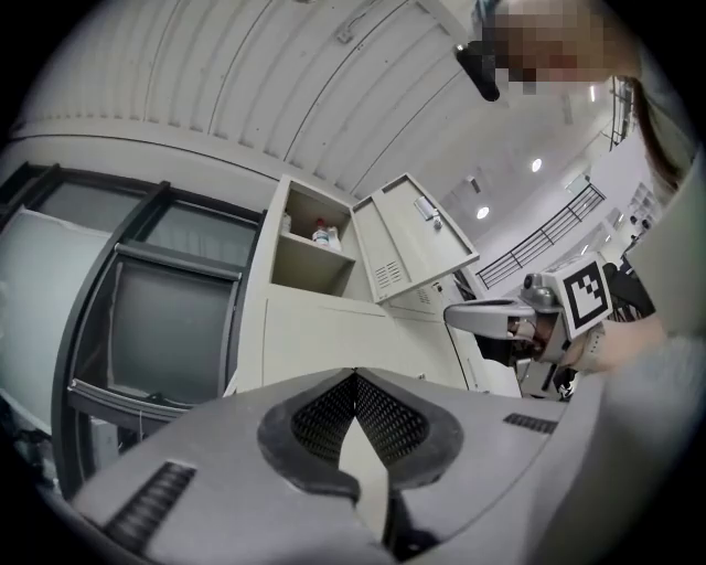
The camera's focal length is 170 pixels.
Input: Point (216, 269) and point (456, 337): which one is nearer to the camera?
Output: Point (456, 337)
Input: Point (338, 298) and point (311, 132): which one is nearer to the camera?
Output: Point (338, 298)
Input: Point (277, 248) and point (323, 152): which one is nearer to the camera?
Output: Point (277, 248)
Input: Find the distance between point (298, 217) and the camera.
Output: 62 cm
